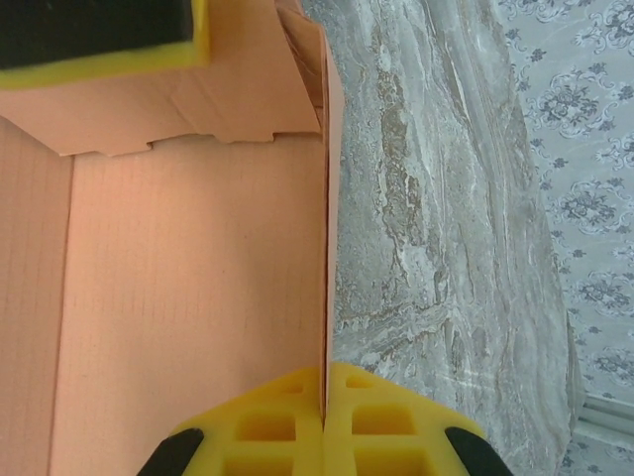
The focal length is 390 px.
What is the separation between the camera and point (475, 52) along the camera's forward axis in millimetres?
334

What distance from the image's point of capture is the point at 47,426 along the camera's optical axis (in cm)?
13.0

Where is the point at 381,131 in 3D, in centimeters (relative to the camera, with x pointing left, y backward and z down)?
(-4.2, -25.3, -7.0)

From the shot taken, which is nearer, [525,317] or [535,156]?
[525,317]

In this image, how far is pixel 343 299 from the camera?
22.8cm

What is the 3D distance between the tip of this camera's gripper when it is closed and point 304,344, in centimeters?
2.6

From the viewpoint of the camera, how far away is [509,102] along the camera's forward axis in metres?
0.38

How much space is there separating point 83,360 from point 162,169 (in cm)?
7.2

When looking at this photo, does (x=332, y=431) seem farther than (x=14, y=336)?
No

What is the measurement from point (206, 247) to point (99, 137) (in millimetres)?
47

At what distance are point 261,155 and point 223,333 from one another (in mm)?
58

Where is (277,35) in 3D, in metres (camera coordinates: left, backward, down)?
(0.009, -0.081, -0.043)

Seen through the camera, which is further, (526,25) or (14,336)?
(526,25)

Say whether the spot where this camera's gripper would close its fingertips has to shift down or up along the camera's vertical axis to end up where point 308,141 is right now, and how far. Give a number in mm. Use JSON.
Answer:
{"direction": "up", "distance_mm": 65}

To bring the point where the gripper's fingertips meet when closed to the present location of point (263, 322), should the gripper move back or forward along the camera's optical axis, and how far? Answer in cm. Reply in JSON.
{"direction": "forward", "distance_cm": 2.9}

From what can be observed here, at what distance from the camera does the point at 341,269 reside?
0.23 m

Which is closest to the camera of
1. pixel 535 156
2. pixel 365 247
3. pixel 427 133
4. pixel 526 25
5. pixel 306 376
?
pixel 306 376

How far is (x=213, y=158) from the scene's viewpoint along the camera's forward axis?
12.5 centimetres

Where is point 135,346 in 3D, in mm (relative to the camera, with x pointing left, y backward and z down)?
(61, -129, 36)

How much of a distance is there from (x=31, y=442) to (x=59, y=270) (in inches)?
2.23

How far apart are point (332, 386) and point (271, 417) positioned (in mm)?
14

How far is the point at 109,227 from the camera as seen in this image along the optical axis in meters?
0.13

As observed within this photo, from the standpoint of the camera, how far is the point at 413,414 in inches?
2.68

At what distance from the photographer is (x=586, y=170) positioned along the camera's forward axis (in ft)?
1.33

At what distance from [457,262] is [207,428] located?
27.9 centimetres

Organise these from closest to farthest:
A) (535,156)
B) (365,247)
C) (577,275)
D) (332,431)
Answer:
(332,431), (365,247), (535,156), (577,275)

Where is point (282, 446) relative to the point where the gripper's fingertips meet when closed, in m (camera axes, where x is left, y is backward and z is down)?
(0.007, 0.034, -0.003)
